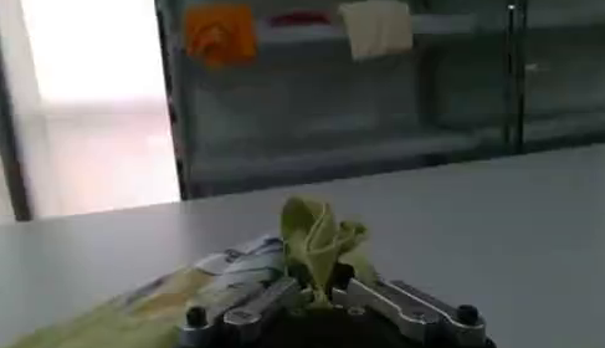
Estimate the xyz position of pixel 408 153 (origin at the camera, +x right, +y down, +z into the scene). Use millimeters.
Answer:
(320, -63, 1251)

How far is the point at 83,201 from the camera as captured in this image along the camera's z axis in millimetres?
1638

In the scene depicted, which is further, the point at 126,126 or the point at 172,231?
the point at 126,126

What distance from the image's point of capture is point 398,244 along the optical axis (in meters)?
0.398

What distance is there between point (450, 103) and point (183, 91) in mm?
992

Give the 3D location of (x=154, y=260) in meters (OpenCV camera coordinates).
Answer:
(-0.146, 0.085, 0.401)

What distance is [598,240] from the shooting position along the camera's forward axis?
373mm

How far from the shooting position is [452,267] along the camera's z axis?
0.343m

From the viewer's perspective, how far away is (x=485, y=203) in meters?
0.492

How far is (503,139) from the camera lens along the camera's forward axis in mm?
1227

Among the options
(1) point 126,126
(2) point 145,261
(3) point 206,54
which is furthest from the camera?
(1) point 126,126

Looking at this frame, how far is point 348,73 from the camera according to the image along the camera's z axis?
153.9cm

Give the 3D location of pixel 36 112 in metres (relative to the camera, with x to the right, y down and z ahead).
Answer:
(-1.022, -0.237, 1.542)

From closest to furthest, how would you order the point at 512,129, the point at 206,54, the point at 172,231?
the point at 172,231 → the point at 206,54 → the point at 512,129

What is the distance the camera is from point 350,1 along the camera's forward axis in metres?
1.520

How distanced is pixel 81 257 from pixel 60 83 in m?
1.382

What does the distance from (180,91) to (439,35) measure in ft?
2.834

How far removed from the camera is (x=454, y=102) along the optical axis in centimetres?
157.3

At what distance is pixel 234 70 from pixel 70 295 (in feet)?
3.926

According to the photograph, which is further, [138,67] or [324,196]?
[138,67]

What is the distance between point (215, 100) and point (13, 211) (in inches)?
37.38

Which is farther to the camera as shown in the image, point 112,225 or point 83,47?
point 83,47

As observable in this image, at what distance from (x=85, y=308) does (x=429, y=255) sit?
29.2 cm
